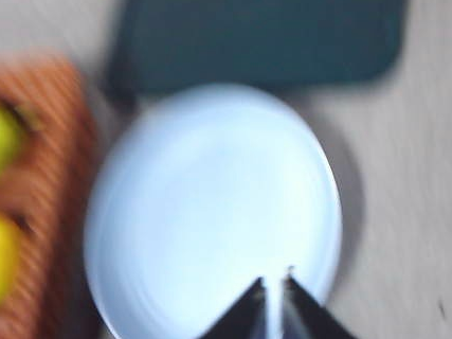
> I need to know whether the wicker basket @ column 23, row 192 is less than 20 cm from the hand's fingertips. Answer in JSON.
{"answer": false}
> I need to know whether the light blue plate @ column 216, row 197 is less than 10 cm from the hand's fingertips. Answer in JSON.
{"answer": false}
